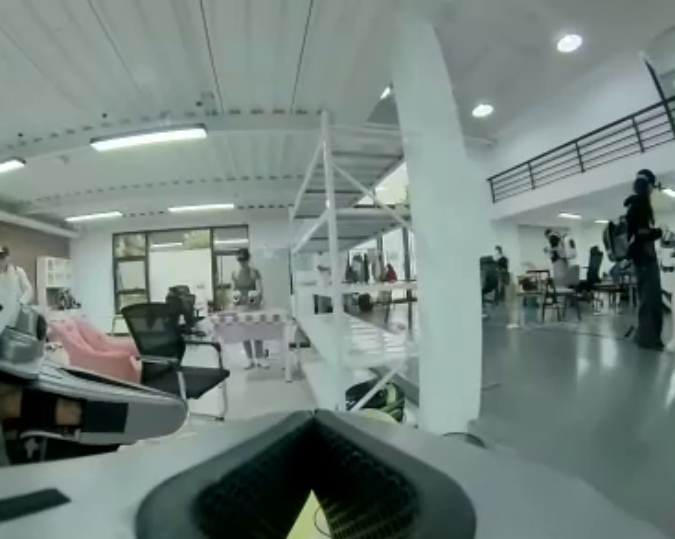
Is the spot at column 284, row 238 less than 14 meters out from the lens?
Yes.

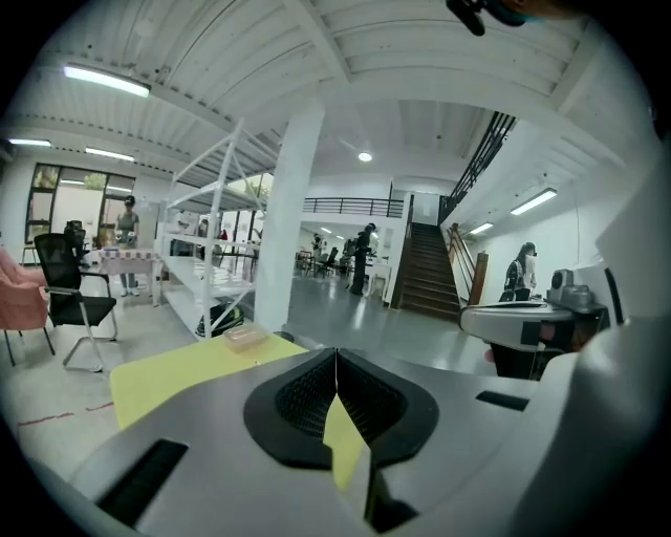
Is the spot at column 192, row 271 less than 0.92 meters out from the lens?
No.

